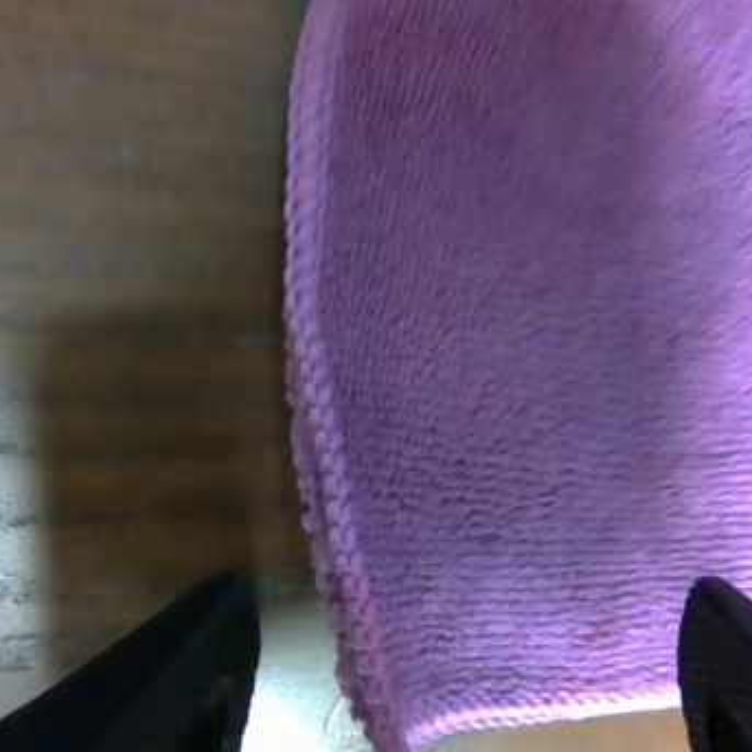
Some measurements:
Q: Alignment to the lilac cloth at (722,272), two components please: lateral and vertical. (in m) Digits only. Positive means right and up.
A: (0.041, 0.036)
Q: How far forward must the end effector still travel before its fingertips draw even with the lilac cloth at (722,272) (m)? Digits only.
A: 0.034
